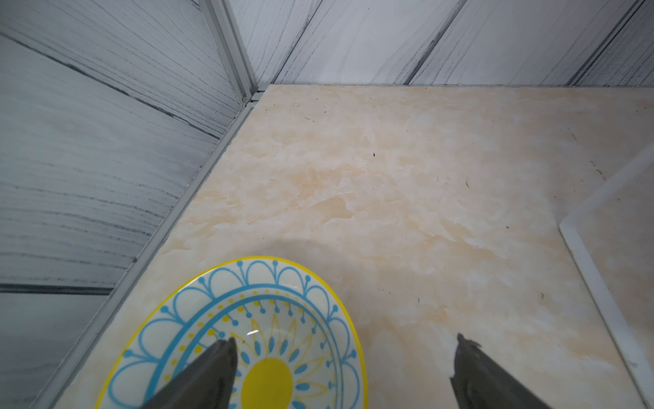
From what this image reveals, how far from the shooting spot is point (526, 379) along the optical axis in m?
0.14

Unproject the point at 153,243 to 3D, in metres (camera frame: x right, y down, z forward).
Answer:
(-0.174, 0.024, 0.219)

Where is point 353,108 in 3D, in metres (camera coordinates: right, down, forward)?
(0.025, -0.140, 0.315)

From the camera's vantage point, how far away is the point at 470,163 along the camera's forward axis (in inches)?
9.36

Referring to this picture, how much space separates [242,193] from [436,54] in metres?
0.32

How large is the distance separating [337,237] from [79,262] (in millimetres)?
237

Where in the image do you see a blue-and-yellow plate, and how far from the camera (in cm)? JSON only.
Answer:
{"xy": [218, 283], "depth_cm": 13.4}

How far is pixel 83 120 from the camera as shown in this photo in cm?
20.9

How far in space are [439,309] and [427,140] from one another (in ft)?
0.58

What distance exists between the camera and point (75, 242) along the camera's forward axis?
0.21 meters

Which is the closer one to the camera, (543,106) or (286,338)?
(286,338)

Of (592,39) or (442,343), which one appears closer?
(442,343)

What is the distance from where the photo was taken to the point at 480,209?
0.671ft

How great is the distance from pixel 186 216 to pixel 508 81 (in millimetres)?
446

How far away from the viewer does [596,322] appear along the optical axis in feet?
0.49

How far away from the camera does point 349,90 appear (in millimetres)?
343

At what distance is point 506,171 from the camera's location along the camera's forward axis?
0.23 metres

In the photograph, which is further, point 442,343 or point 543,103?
point 543,103
